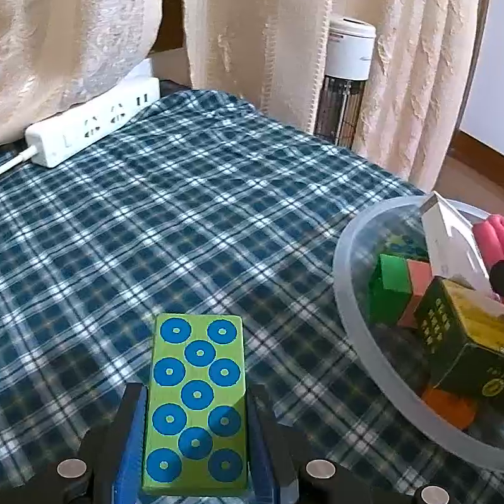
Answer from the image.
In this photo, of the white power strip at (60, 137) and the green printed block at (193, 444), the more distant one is the white power strip.
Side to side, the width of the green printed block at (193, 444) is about twenty-nine millimetres.
